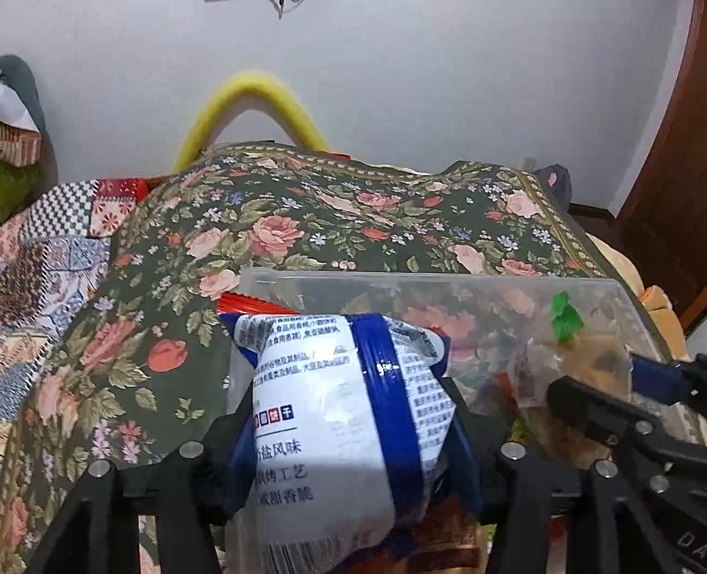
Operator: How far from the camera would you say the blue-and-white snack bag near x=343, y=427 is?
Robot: Roughly 0.074m.
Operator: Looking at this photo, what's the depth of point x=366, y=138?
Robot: Looks like 1.238m.
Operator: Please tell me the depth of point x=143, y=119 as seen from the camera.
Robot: Maybe 0.956m.
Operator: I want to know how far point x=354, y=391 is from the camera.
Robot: Looks like 0.080m.
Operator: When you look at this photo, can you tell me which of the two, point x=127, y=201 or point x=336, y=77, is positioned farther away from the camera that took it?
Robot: The farther one is point x=336, y=77.
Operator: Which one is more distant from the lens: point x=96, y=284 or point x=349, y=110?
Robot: Point x=349, y=110 is further away.
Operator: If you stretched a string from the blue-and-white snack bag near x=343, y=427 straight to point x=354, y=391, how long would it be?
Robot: About 0.010m apart.
